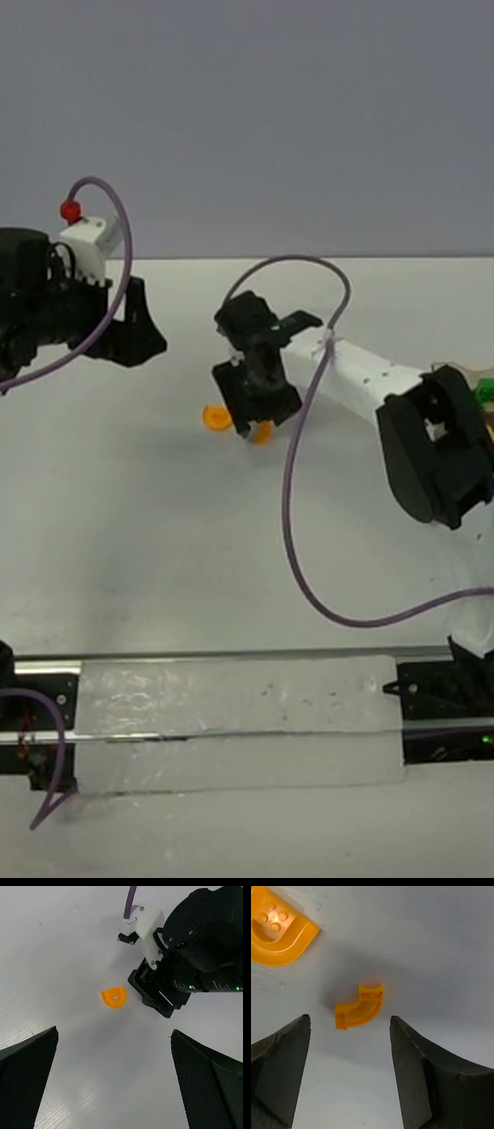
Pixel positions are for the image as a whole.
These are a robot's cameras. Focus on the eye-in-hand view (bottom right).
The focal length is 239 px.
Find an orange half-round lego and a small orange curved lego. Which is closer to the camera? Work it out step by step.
Orange half-round lego: at (265, 921), depth ≈ 12.7 cm
Small orange curved lego: at (360, 1006), depth ≈ 16.1 cm
Compare the depths: 12.7 < 16.1
Closer to the camera: orange half-round lego
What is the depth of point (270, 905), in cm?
12.4
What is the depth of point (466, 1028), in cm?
17.4
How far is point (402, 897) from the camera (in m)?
0.129
